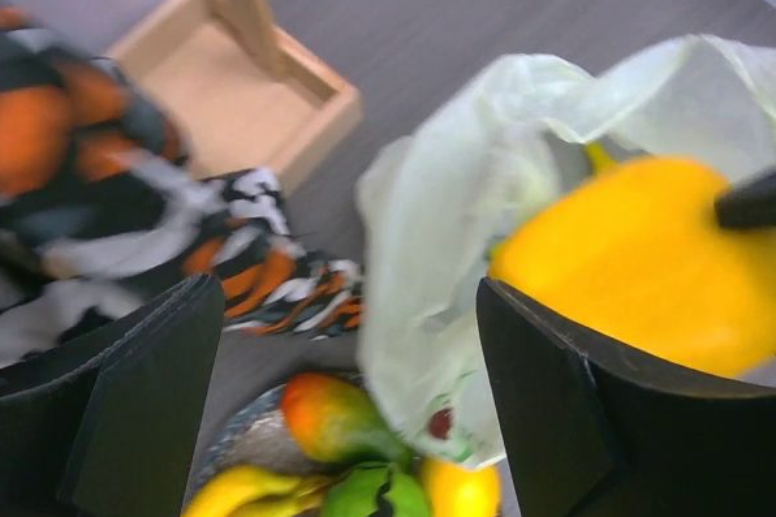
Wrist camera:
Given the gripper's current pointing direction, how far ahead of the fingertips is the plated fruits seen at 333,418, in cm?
6.0 cm ahead.

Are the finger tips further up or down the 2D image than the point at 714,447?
In the 2D image, the finger tips appear further up.

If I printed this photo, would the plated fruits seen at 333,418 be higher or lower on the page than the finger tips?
In the photo, the plated fruits seen at 333,418 appears lower than the finger tips.

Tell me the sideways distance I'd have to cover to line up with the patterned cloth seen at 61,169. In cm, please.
5.7 cm to the left, approximately.

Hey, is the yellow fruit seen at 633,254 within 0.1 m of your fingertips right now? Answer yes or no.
Yes.

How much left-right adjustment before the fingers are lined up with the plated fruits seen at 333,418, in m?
0.017 m to the left, more or less.

